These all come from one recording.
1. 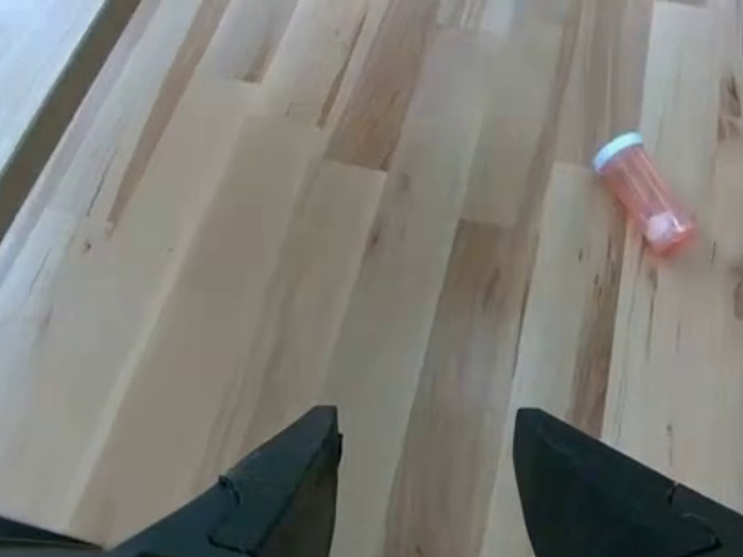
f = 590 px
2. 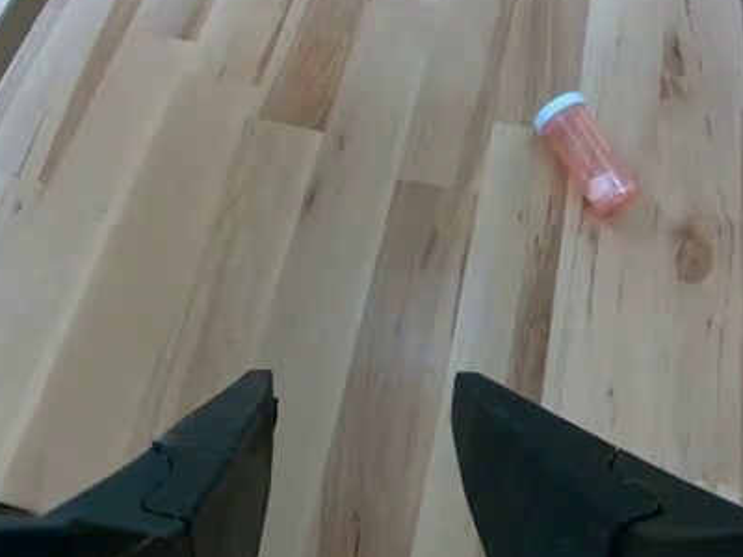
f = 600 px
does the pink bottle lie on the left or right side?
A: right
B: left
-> A
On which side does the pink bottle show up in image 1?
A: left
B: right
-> B
